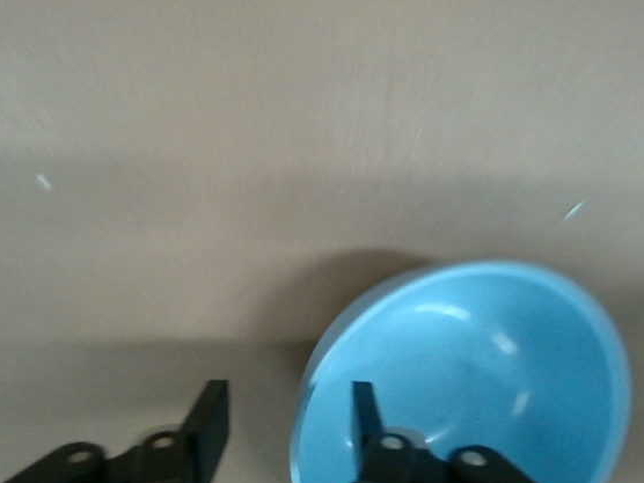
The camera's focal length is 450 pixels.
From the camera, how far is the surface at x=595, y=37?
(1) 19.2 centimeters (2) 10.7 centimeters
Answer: 1
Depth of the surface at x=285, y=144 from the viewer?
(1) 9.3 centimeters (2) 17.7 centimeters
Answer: 2
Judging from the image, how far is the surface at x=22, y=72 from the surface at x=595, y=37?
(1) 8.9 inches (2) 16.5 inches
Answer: 1
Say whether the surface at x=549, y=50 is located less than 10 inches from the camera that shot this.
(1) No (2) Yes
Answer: 2
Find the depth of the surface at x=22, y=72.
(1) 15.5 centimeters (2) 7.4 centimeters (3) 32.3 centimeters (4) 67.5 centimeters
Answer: 1
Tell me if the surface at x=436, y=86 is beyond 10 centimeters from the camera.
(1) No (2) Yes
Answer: 2
